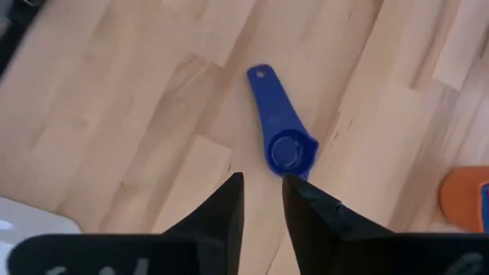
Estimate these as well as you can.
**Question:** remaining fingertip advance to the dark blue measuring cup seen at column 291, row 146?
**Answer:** 15.2 cm ahead.

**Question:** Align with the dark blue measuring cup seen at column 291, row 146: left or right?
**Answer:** Going by the photo, right.

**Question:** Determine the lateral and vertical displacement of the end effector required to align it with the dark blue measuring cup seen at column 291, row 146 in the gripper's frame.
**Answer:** It's 4.1 cm to the right and 4.5 cm down.

